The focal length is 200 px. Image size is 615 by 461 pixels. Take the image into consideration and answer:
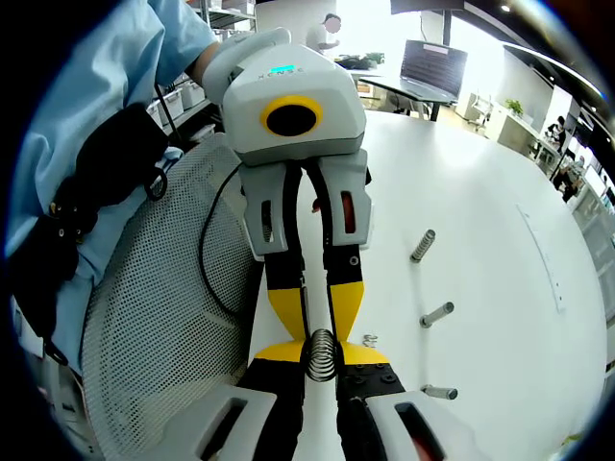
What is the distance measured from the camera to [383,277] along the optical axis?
24.7 cm

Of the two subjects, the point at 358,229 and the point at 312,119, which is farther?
the point at 358,229

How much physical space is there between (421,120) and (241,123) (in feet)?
2.526

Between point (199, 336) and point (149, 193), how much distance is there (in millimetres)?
162

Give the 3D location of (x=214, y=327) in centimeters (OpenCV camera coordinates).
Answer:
(-12.1, 9.8, 20.6)

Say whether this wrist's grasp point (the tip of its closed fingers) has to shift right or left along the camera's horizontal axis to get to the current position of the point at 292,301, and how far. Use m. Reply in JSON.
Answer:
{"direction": "left", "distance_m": 0.019}

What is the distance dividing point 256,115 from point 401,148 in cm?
47.0

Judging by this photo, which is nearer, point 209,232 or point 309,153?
point 309,153

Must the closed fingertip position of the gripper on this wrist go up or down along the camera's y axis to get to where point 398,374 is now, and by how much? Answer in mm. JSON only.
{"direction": "down", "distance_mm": 80}

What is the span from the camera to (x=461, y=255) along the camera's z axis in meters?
0.258

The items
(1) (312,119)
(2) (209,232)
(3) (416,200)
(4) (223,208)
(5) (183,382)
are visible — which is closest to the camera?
(1) (312,119)

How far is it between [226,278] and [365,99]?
413.6 cm

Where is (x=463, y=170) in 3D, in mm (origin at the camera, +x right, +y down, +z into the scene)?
(371, -188, 393)

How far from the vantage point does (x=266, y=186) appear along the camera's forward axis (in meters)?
0.123

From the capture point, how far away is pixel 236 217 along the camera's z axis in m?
0.278

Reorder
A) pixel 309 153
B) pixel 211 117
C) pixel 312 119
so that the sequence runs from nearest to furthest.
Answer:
pixel 312 119 < pixel 309 153 < pixel 211 117

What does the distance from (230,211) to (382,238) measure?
22.1cm

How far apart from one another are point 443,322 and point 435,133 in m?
0.610

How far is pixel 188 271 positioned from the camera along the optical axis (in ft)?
0.650

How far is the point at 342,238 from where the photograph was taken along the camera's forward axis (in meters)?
0.120

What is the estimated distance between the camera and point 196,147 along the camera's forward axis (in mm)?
210

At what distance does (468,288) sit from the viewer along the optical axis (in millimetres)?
227

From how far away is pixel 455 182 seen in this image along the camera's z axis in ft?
1.180

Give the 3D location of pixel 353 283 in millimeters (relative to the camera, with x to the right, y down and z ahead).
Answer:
(22, 23, 119)

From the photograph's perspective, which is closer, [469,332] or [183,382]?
[183,382]

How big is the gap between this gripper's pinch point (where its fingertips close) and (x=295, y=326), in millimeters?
21

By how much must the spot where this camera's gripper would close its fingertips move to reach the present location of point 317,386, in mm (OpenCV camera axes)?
(-3, 87, 51)
